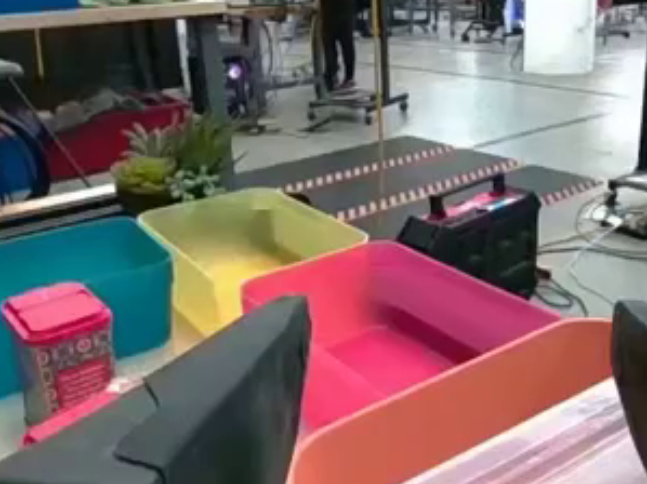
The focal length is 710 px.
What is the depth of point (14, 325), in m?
0.383
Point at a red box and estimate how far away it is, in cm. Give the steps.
Pixel: (57, 318)
Endpoints: (20, 359), (110, 339)
Size in the image = √((110 - 20)² + (359 - 339)²) = 92 px
Real size ≈ 4.8 cm
Distance = focal length × real size / size in the image = 710 × 4.8 / 92 = 37.0 cm
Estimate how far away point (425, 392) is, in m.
0.313
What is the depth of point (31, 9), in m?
2.498
